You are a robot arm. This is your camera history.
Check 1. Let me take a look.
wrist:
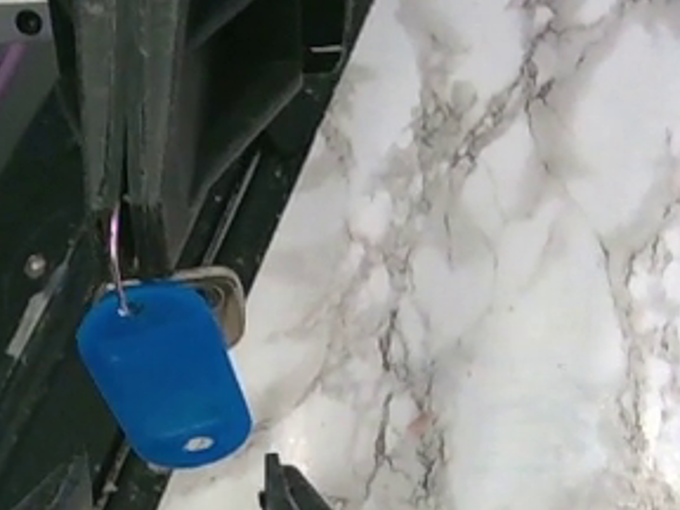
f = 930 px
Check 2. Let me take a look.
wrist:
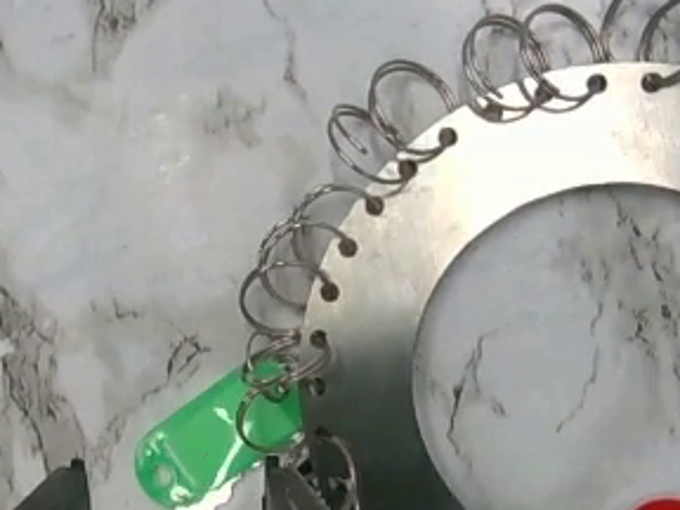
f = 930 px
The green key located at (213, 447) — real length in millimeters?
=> 49 mm
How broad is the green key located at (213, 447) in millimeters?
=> 23 mm
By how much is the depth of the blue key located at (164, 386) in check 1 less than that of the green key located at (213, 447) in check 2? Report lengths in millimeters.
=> 86 mm
